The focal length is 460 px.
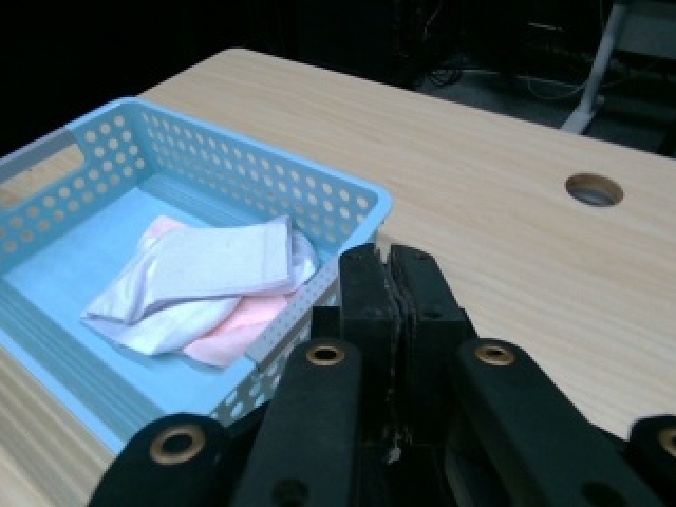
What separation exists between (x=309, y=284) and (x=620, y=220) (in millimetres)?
291

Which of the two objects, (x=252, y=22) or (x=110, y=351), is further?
(x=252, y=22)

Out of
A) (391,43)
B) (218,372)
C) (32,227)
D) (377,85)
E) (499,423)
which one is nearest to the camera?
(499,423)

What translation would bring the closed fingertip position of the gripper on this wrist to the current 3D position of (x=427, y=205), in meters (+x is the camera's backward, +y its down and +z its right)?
(-0.303, -0.049, 0.072)

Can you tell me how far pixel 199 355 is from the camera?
0.307m

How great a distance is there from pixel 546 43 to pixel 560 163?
5.977 feet

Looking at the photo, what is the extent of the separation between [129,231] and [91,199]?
51 mm

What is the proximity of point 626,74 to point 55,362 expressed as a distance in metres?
2.045

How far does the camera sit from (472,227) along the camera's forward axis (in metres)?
0.393

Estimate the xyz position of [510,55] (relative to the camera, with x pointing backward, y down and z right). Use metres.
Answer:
(-1.778, -0.772, 0.672)

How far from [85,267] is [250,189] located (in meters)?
0.155

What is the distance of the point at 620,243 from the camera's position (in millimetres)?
367

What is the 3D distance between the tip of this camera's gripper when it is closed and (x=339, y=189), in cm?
21.7

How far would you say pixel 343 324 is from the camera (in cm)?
7.8

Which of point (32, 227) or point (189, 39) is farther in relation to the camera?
point (189, 39)

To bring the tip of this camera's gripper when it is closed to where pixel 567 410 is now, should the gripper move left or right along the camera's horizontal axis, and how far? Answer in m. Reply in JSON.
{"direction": "right", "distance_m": 0.020}

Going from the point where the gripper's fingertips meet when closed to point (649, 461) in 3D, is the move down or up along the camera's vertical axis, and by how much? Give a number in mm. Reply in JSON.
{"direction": "down", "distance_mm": 18}

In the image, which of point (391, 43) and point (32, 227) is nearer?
point (32, 227)

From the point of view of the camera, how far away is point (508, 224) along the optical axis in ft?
1.283

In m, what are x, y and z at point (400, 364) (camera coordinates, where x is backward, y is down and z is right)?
(-0.084, 0.020, 0.011)

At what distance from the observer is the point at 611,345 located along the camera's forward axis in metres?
0.307

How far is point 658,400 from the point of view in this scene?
0.279 m

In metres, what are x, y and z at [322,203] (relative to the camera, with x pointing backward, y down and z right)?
(-0.343, -0.037, -0.012)

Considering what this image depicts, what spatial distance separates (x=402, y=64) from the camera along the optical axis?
5.779 feet

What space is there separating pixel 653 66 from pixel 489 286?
6.136 ft

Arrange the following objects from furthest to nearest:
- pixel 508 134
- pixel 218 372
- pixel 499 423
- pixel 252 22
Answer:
pixel 252 22 → pixel 508 134 → pixel 218 372 → pixel 499 423

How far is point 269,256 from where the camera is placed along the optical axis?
344 millimetres
